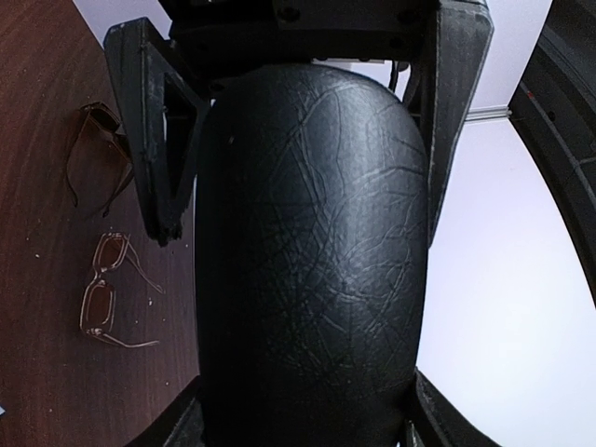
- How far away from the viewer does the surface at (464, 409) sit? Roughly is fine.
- 52 centimeters
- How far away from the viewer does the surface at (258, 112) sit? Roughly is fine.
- 7 centimeters
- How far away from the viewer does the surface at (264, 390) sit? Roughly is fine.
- 7 centimeters
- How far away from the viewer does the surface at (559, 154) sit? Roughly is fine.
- 243 centimeters
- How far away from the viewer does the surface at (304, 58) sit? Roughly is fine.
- 12 centimeters
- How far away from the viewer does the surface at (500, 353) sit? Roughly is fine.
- 55 centimeters
